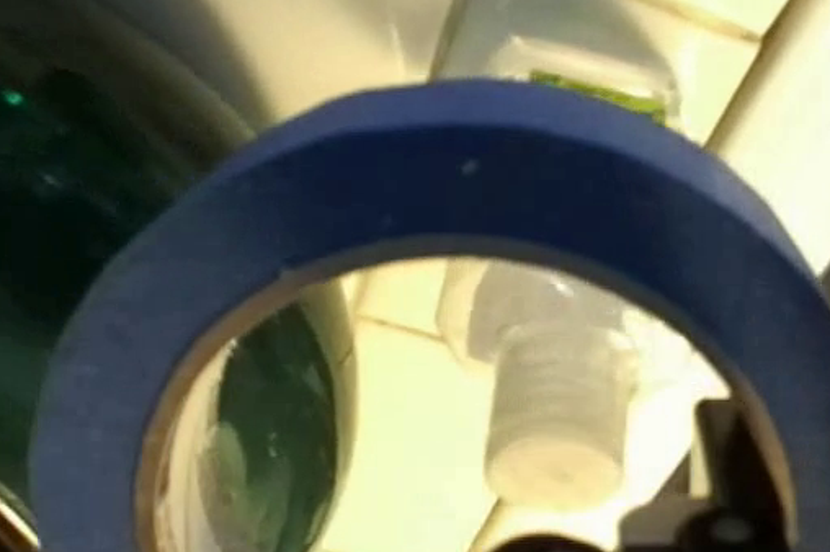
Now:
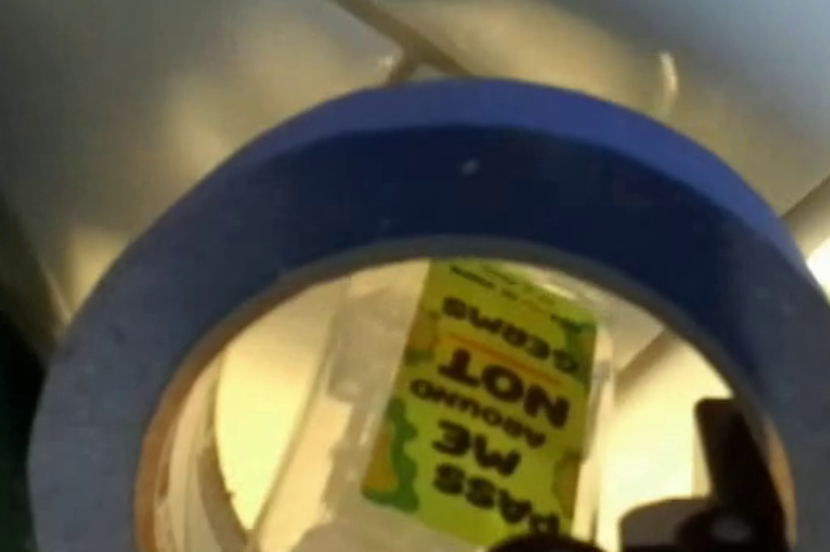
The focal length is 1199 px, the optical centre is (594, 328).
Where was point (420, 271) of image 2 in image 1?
hidden
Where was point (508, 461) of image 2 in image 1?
hidden
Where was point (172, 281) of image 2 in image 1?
moved
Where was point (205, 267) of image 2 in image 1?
moved
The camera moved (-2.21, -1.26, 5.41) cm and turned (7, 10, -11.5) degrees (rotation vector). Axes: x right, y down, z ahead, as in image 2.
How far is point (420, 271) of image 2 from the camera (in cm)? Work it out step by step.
Same point in image 1: hidden, so can't triangulate
Estimated depth ≈ 17.8 cm
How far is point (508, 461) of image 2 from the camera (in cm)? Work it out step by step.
Same point in image 1: hidden, so can't triangulate
Estimated depth ≈ 16.4 cm
